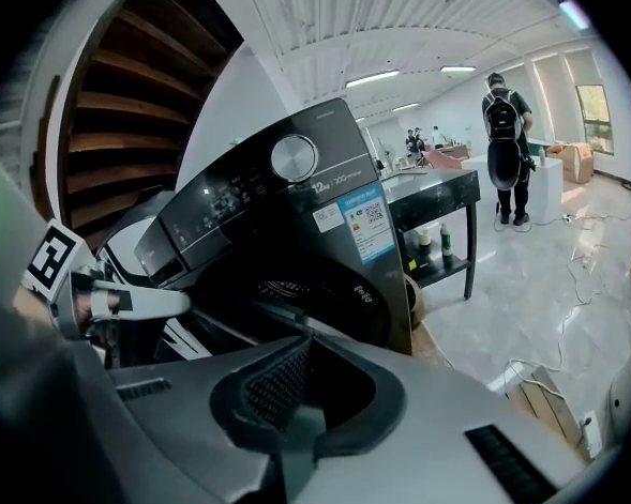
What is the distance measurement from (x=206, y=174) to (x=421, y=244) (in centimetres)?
129.8

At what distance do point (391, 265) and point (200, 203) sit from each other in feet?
1.12

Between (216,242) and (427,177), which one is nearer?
(216,242)

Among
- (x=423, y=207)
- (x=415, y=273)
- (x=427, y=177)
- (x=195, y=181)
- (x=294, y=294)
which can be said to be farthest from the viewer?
(x=415, y=273)

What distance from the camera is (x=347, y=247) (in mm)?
253

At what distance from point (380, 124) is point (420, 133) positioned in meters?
1.39

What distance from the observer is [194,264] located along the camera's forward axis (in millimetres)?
273

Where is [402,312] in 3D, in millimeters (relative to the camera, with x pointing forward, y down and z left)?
(324, 135, -194)

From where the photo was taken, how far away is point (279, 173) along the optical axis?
0.651 feet

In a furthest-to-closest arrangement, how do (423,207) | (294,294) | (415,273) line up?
(415,273) → (423,207) → (294,294)

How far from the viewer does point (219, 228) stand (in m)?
0.24

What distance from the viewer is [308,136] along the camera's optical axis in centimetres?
19.4

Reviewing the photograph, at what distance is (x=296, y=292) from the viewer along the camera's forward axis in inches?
12.01

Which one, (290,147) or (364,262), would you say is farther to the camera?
(364,262)

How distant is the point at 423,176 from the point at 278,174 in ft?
3.18

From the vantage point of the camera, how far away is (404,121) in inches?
167.37

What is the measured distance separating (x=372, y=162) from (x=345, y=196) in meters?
0.06

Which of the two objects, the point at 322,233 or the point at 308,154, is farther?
the point at 322,233

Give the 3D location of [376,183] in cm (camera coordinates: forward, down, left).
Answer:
(22.1, -10.1, -9.0)

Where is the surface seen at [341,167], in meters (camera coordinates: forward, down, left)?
(0.211, -0.118, -0.036)

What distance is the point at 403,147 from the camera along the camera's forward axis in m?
4.98

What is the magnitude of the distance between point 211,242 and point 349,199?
238 millimetres

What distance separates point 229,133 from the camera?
4.219 ft
